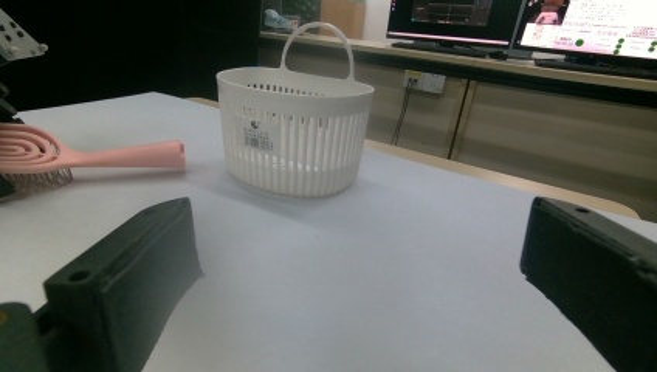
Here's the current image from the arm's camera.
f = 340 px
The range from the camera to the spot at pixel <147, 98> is 61.7 cm.
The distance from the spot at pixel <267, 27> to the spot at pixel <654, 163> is 186.5 cm.
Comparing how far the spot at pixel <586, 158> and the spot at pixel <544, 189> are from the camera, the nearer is the spot at pixel <544, 189>.
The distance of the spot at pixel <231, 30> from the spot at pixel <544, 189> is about 123.3 cm.
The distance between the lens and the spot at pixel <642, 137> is 118.5 cm.
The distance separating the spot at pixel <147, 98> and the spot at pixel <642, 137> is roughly 155.3 cm.
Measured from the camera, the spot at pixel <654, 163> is 119.8 cm away.
